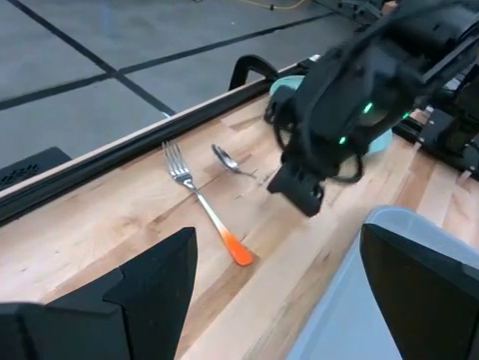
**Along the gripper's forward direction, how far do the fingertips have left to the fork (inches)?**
11.9 inches

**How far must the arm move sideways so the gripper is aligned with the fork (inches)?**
3.1 inches left

